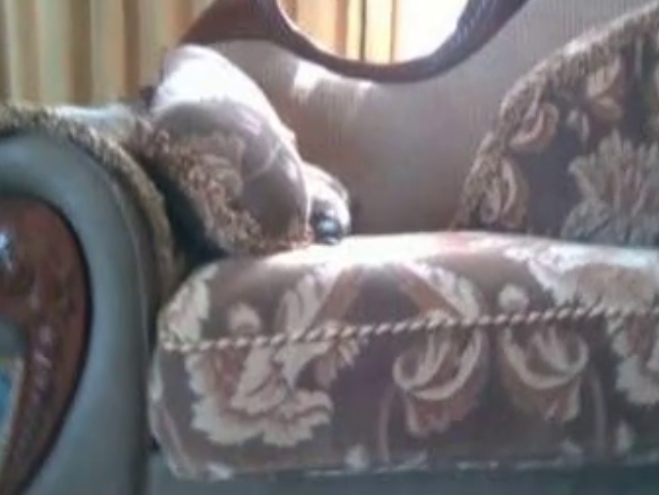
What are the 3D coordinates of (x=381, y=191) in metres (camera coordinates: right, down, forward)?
(0.139, -0.106, 1.681)

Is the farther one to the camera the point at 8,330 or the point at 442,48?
the point at 442,48

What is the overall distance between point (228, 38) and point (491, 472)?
1158mm

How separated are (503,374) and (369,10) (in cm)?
160.1

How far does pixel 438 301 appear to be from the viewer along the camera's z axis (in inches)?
35.27

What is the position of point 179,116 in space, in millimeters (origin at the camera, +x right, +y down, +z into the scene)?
(-229, -148, 1020)

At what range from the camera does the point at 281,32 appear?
69.79 inches

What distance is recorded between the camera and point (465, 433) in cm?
87.8

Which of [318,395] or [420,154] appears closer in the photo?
[318,395]

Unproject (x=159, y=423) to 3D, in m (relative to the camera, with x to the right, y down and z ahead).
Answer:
(-0.230, 0.181, 0.870)

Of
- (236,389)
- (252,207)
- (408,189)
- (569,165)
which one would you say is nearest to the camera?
(236,389)

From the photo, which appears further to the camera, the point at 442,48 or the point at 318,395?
the point at 442,48

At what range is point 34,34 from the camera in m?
2.327

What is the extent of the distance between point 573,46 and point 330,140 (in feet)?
2.091

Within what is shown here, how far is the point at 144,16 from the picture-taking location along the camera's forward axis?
234.8cm

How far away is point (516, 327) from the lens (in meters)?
0.888

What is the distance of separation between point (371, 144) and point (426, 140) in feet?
0.490

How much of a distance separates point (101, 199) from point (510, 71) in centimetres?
124.0

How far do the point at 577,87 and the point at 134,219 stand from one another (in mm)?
1101

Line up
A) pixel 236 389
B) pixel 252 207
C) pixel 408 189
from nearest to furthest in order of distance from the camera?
pixel 236 389 → pixel 252 207 → pixel 408 189

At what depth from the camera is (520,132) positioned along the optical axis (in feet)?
4.925

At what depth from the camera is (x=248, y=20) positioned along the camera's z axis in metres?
1.771

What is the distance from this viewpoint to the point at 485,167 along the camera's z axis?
5.014 feet
